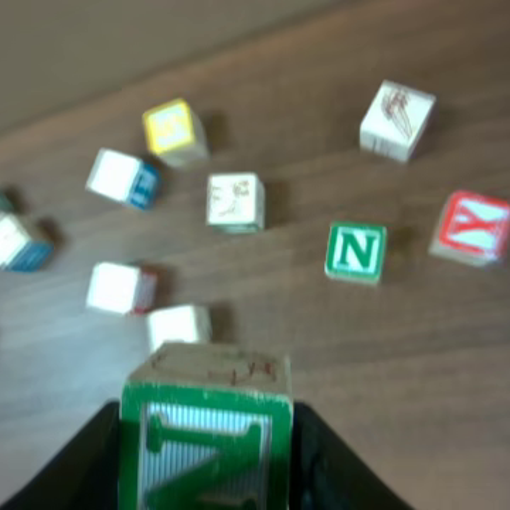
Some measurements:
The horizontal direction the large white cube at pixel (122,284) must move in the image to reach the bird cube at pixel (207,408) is right.
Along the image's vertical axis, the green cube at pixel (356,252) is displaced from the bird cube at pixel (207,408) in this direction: up.
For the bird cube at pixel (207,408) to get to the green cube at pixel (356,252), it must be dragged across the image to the right.
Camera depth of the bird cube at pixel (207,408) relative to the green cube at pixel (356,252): closer.
